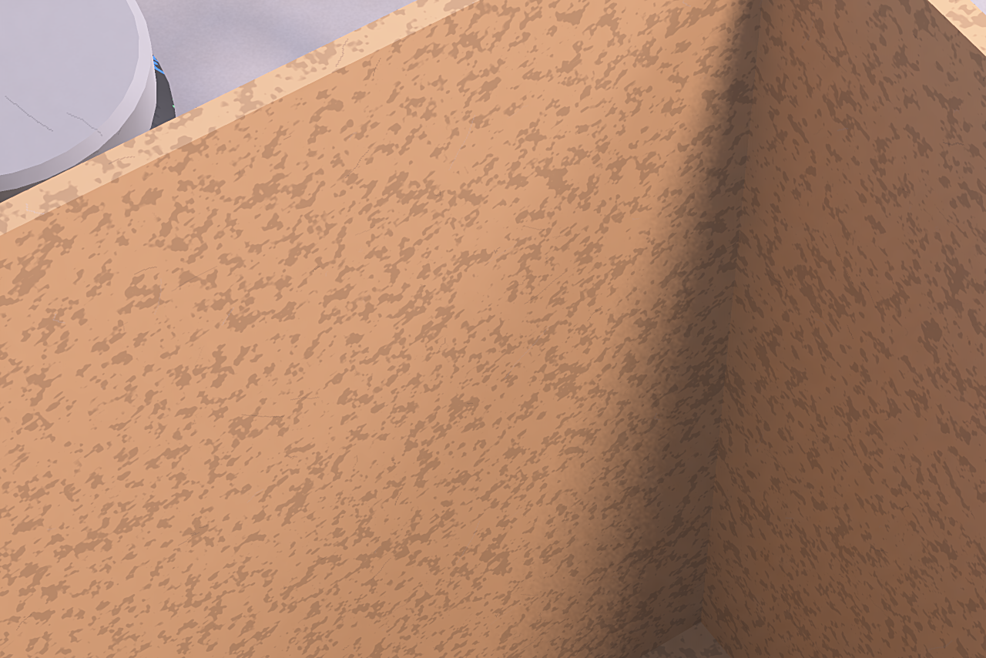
Is the point at (980, 4) further away from the camera than the point at (352, 421)? True or false? Answer: true
What's the distance from my viewpoint to the point at (547, 460)? Reply in plain English. Answer: Somewhere near 53.8 cm.
Depth reading at the point at (578, 529)? Reply in plain English. Answer: The depth is 56.3 cm.
Has the point at (756, 350) got more than 100 cm of space between it and the camera? True or false? Answer: false
